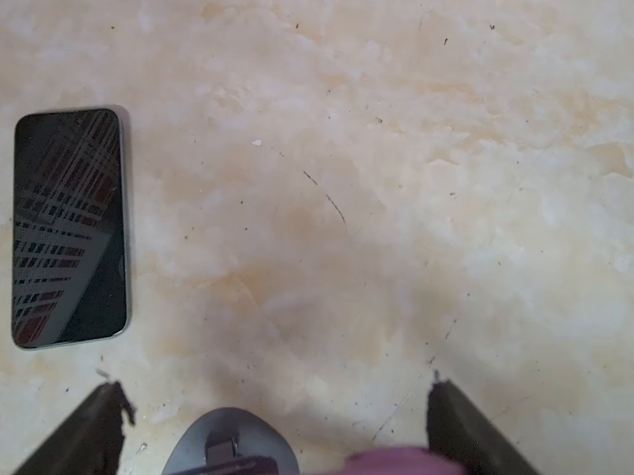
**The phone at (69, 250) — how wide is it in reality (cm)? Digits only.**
7.3

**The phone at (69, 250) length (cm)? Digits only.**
14.6

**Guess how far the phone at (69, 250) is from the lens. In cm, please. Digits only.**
26.7

